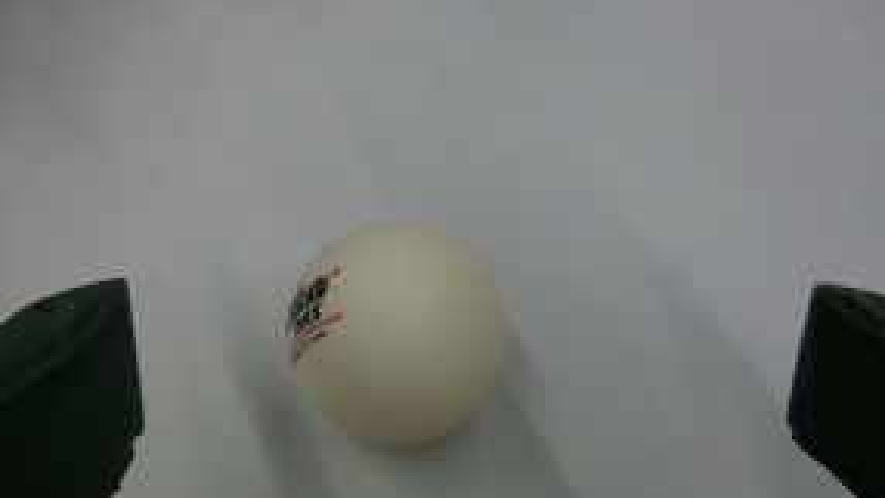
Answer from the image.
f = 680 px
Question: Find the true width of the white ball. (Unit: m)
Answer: 0.037 m

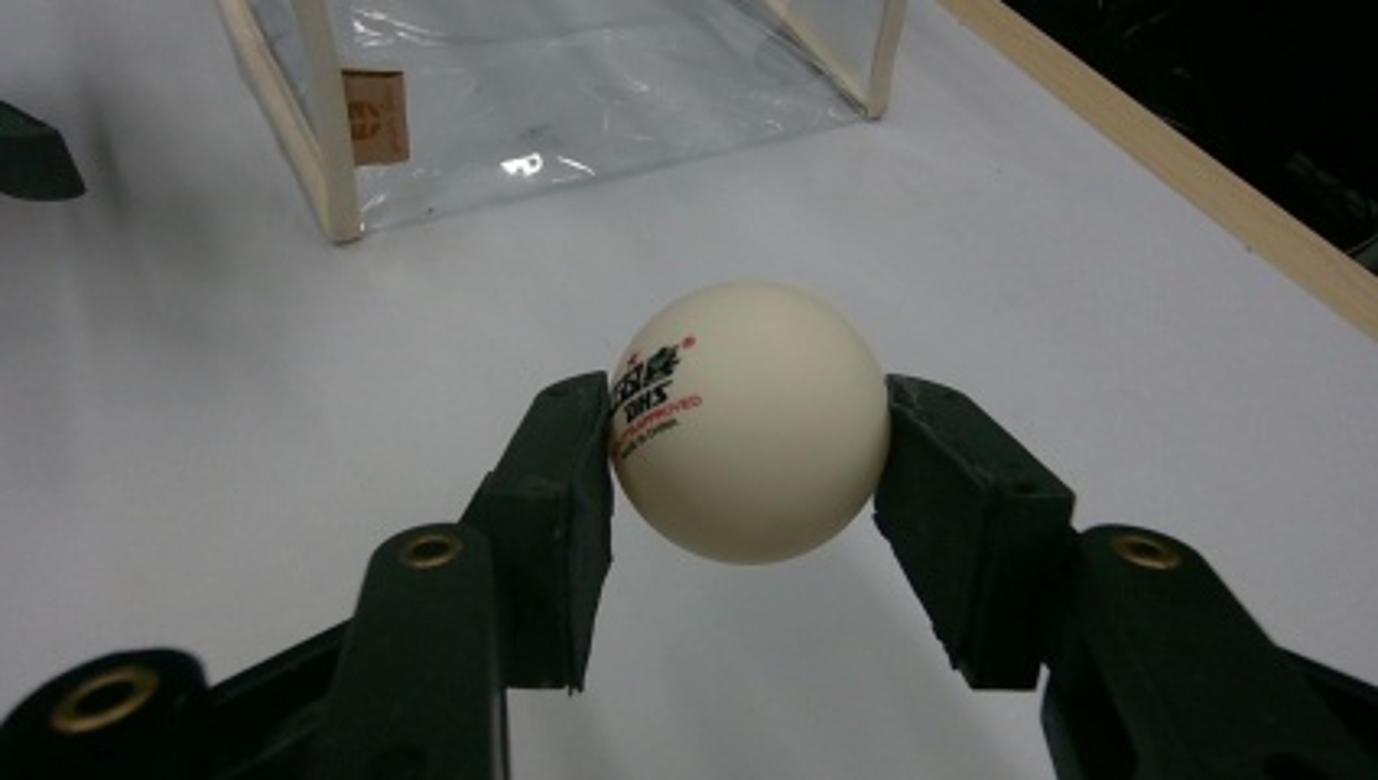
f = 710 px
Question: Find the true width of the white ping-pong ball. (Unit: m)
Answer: 0.031 m

